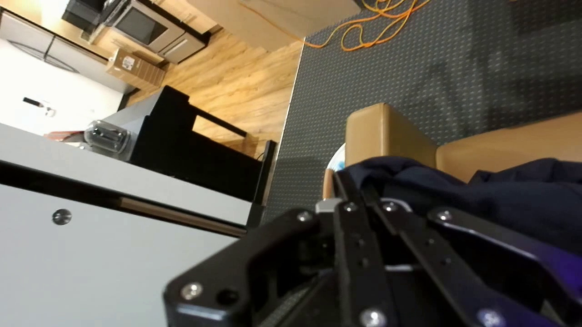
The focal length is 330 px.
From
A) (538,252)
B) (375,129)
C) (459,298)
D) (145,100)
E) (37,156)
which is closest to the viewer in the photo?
(459,298)

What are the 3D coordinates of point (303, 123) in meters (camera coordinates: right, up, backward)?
(0.054, 0.199, -1.620)

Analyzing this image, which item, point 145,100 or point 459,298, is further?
point 145,100

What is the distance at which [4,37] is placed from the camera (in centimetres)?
271.3

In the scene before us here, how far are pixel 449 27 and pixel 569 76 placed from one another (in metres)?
0.438

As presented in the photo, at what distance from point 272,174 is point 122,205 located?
68.0 centimetres

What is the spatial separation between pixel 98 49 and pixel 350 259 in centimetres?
343.4

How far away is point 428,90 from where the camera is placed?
1176 mm

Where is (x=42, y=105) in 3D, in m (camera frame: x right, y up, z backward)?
(-2.052, 0.482, -2.743)

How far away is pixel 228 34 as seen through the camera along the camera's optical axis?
98.83 inches

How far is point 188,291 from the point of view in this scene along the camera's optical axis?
0.284 ft

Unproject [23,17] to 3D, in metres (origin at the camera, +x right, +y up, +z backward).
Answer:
(-2.091, 1.143, -2.598)

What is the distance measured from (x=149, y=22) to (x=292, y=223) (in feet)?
9.198

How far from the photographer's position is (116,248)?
1.205m

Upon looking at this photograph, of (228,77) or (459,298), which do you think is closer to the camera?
(459,298)

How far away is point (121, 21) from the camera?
8.223ft

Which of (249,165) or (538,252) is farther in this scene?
(249,165)

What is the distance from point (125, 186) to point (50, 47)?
7.585ft

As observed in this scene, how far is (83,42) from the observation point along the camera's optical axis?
283.4cm

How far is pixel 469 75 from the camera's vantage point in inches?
42.69

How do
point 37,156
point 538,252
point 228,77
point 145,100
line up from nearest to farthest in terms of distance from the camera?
point 538,252 < point 37,156 < point 145,100 < point 228,77

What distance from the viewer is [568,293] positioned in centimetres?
8.9
